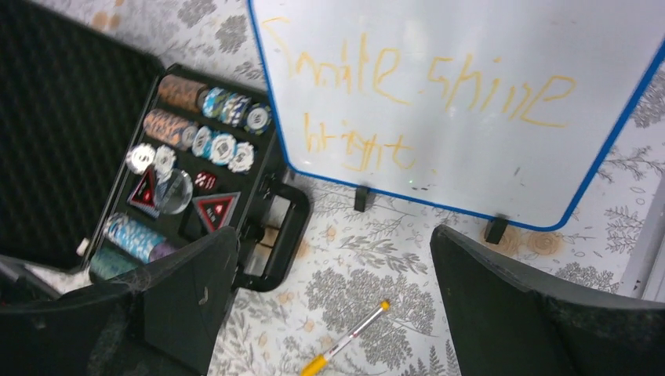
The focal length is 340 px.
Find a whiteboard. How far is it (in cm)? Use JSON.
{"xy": [453, 103], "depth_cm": 27.5}
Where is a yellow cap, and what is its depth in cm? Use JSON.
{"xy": [319, 359], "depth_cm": 40.5}
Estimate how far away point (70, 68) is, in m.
0.459
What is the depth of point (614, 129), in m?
0.238
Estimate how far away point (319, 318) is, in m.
0.415
